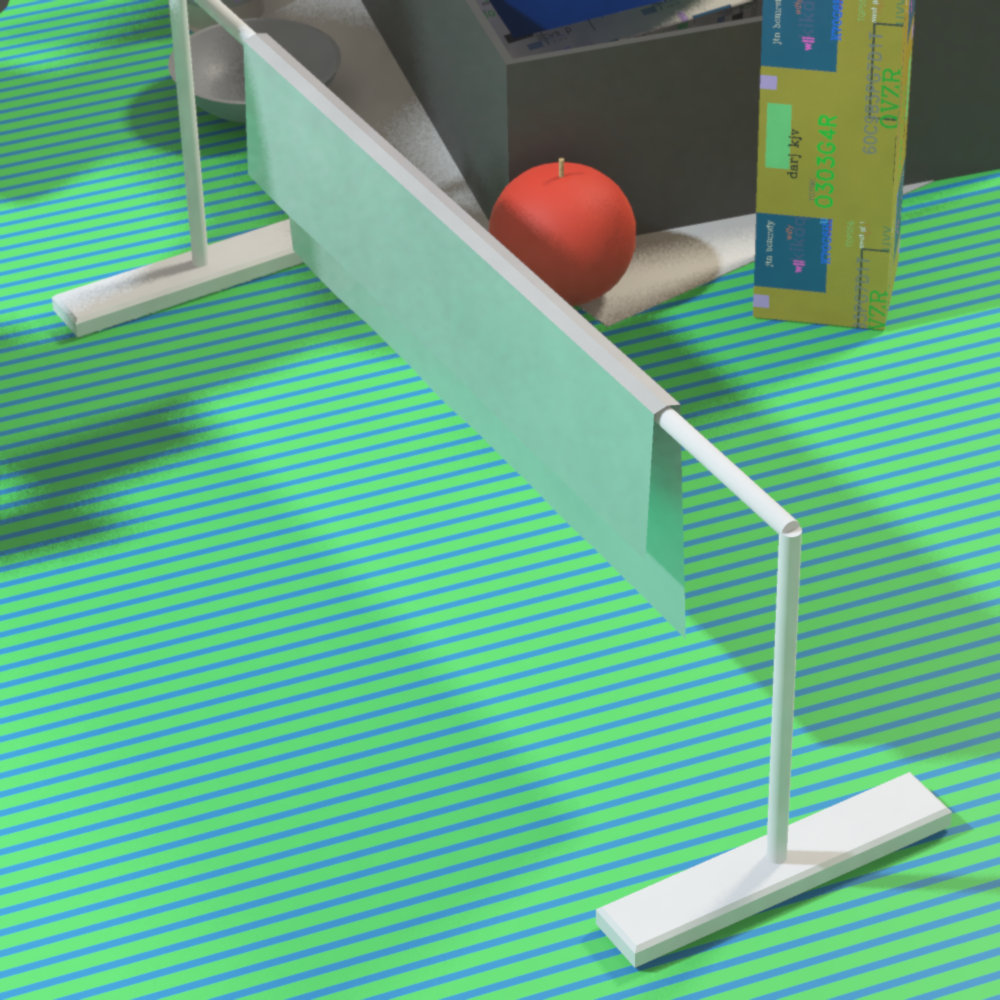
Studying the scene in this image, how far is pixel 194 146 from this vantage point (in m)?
1.711

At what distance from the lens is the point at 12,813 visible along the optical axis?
1434 millimetres

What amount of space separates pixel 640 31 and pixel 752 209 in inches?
5.71

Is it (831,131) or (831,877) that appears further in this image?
(831,131)

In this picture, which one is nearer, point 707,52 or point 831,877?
point 831,877

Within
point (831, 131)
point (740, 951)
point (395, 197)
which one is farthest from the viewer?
point (831, 131)

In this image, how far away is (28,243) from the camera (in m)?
1.798

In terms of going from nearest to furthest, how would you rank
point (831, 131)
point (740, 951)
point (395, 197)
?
point (740, 951)
point (395, 197)
point (831, 131)

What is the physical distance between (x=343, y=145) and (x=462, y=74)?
0.945 ft

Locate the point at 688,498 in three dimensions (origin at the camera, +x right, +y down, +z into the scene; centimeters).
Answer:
(9.1, -0.1, 160.4)

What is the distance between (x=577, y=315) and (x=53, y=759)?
1.009 ft

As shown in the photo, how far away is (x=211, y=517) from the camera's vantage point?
1600 millimetres

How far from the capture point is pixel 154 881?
4.588 feet

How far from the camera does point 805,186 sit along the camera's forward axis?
1671 mm

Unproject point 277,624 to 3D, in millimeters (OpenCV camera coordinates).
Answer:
(-103, 58, 1534)

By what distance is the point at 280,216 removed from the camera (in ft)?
5.956

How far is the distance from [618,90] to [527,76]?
0.173 feet

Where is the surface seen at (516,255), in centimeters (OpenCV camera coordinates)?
(0.8, -12.6, 170.0)

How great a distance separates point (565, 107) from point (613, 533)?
0.358m

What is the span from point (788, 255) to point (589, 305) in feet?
0.365

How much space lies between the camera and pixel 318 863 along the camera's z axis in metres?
1.405

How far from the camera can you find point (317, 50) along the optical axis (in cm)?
192.0
